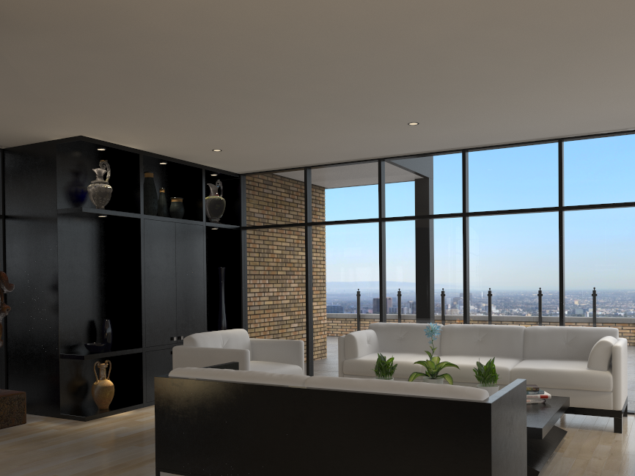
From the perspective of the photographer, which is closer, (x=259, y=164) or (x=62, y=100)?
(x=62, y=100)

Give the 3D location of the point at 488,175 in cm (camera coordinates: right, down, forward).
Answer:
(183, -66, 701)

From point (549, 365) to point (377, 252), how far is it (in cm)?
246

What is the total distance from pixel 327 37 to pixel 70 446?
3740mm

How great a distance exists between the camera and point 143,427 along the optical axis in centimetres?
578

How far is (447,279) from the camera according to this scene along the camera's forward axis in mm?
7151

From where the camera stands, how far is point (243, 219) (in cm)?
851

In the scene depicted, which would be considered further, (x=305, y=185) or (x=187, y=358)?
(x=305, y=185)

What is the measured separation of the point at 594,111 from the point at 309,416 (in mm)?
3881

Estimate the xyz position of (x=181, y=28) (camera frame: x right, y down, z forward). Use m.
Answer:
(-0.76, -1.17, 3.73)

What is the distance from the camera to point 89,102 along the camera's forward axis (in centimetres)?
516

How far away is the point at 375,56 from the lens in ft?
13.9

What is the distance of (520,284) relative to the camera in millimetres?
6769

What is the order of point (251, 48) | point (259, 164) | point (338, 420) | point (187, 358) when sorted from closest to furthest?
point (338, 420)
point (251, 48)
point (187, 358)
point (259, 164)

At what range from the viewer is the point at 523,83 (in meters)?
4.83

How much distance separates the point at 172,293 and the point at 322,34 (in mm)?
4199

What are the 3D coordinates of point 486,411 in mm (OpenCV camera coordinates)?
(771, 789, 2901)

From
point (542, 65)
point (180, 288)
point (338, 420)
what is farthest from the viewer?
point (180, 288)

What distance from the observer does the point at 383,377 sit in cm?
528

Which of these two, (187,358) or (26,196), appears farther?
(26,196)

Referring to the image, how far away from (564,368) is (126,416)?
165 inches

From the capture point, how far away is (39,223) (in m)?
6.49

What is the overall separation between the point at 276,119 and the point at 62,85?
1782mm
